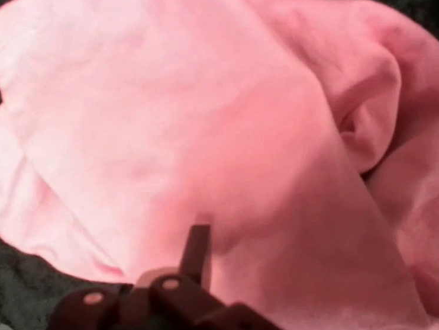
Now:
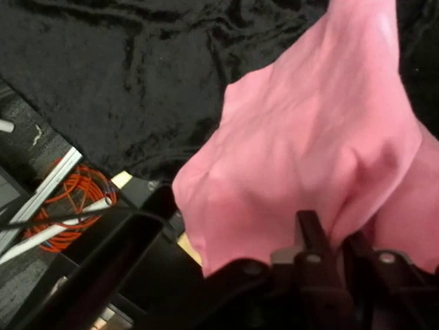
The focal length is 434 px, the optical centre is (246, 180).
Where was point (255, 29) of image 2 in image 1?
hidden
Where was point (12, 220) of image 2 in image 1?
hidden
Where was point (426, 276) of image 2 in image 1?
on the gripper
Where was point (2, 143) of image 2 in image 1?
hidden
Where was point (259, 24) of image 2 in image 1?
hidden
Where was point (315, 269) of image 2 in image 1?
on the gripper
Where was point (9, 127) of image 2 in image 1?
hidden
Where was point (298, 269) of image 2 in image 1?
on the gripper
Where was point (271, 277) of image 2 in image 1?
on the gripper
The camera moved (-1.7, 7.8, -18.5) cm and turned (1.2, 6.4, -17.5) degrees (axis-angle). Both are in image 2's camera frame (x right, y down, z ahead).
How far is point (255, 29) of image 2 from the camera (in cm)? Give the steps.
Same point in image 1: hidden, so can't triangulate
Depth ≈ 37.7 cm
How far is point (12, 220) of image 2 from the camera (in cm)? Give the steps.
Same point in image 1: hidden, so can't triangulate
Depth ≈ 122.3 cm
